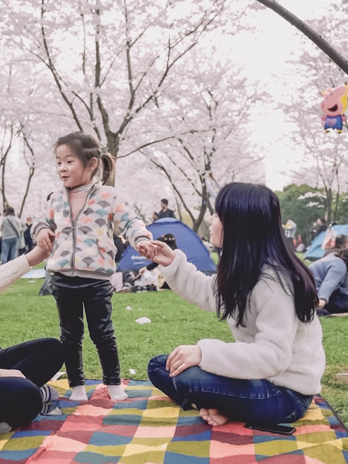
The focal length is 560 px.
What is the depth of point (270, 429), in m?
2.521
